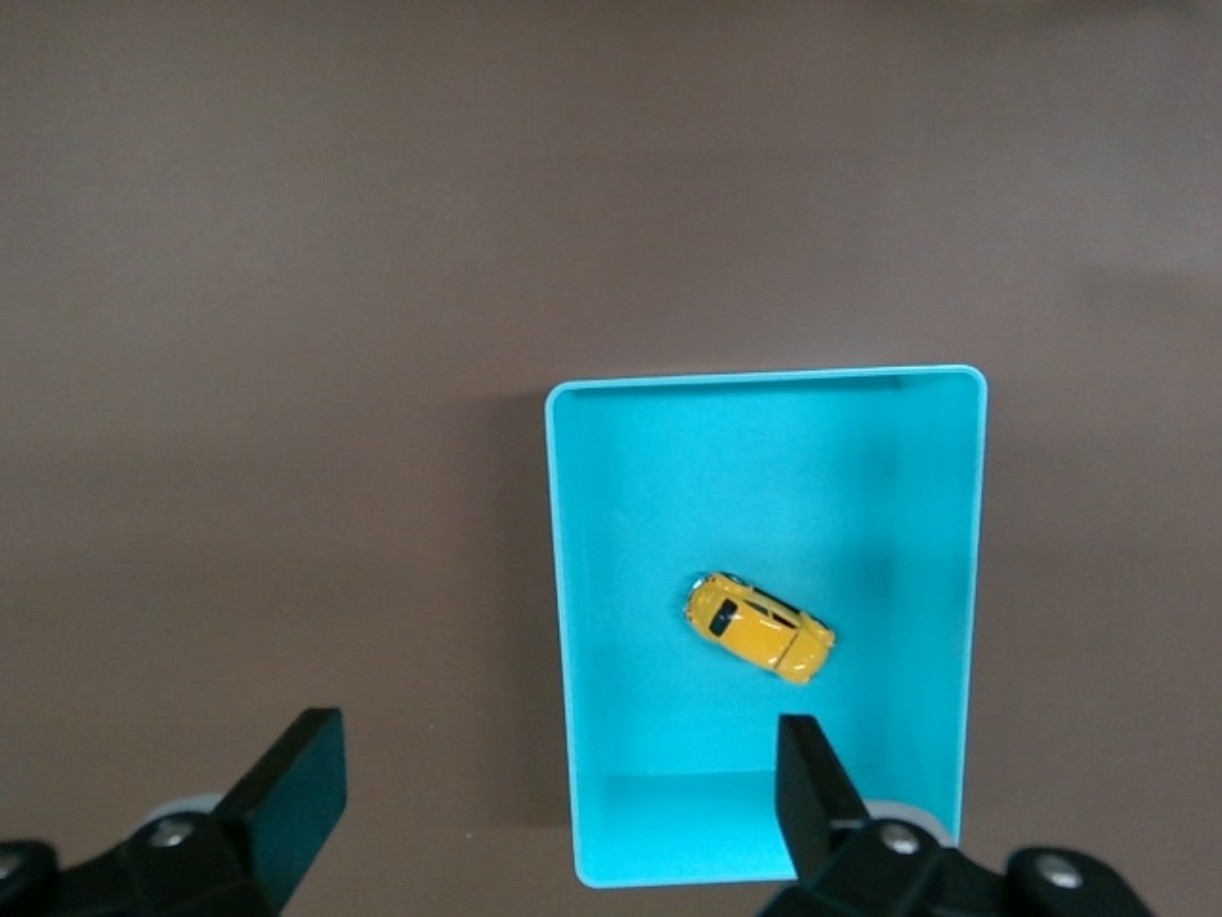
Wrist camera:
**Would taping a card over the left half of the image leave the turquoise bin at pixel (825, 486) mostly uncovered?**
yes

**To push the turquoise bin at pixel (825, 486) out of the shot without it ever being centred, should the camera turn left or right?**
left

